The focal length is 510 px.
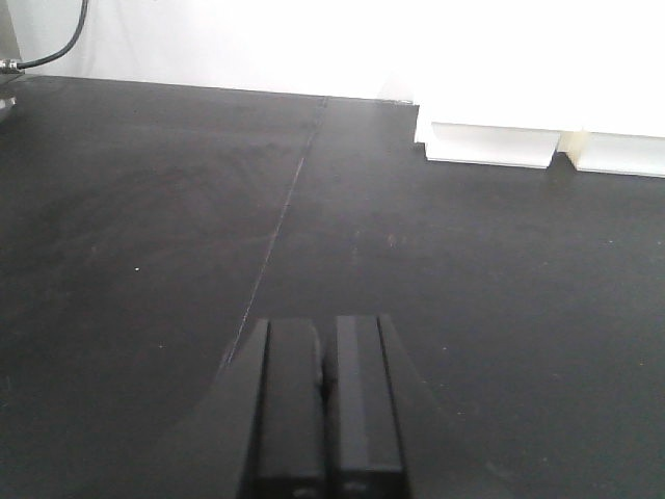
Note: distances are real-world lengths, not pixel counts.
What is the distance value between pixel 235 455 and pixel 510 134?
52.3 centimetres

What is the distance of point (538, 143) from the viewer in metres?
0.534

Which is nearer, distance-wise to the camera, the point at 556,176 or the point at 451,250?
the point at 451,250

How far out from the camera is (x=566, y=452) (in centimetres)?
26.8

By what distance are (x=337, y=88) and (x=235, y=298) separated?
1.563 ft

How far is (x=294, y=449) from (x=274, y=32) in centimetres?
72.2

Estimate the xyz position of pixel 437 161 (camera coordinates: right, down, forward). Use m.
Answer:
(0.132, -0.073, 0.568)

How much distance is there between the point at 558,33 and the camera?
25.69 inches

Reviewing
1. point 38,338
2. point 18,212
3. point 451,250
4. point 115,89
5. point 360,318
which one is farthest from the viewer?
point 115,89

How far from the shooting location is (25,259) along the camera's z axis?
1.288 ft

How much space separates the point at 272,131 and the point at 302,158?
0.289 feet

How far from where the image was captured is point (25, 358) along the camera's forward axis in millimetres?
310

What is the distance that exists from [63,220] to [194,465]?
16.87 inches

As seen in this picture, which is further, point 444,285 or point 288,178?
point 288,178

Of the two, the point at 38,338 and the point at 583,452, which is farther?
the point at 38,338

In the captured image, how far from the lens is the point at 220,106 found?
0.699 m

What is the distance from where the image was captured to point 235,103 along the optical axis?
0.714m

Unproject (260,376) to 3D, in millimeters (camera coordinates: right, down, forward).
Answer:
(-10, 26, 90)

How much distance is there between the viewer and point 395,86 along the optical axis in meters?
0.741

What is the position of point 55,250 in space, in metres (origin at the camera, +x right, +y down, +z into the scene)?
(-0.209, 0.018, 0.405)

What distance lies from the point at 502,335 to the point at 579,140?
0.302 m

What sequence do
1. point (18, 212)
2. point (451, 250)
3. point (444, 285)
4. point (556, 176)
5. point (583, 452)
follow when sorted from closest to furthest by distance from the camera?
point (583, 452) < point (444, 285) < point (451, 250) < point (18, 212) < point (556, 176)

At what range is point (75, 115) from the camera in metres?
0.647
